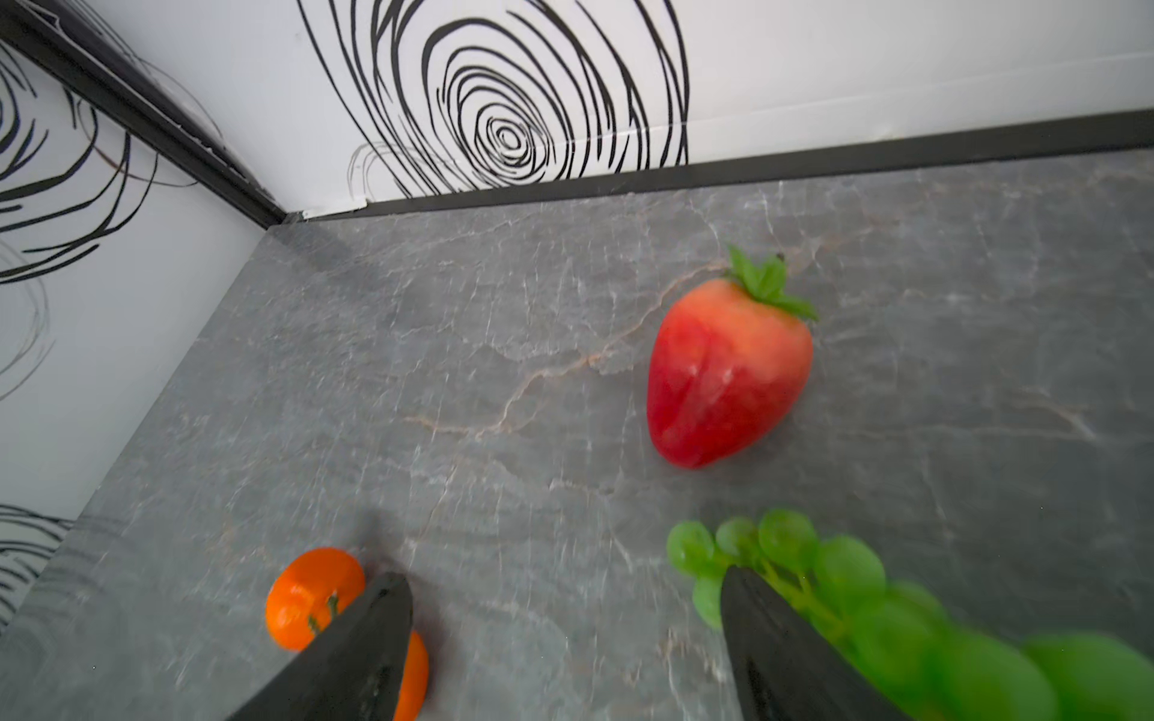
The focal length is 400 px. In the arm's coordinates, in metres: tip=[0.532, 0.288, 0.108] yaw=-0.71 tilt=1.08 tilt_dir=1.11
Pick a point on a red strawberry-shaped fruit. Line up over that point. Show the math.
Red strawberry-shaped fruit: at (728, 374)
Where the gripper would land: (653, 603)
Error right in the image ~ 0.047 m
Error up in the image ~ 0.064 m
Image right, in the arm's axes = (cos(yaw), sin(yaw)) = (cos(-0.71), sin(-0.71)) = (0.758, -0.652)
Image up, in the arm's axes = (-sin(yaw), cos(yaw)) = (0.652, 0.758)
Move = error right * image right + error up * image up = 0.047 * (0.758, -0.652) + 0.064 * (0.652, 0.758) = (0.077, 0.018) m
Goal = tip + move = (0.532, 0.288) + (0.077, 0.018) = (0.609, 0.306) m
Length of the move = sqrt(0.077**2 + 0.018**2) = 0.079 m
Lined up already (within 0.02 m)? 0.079 >= 0.02, so no
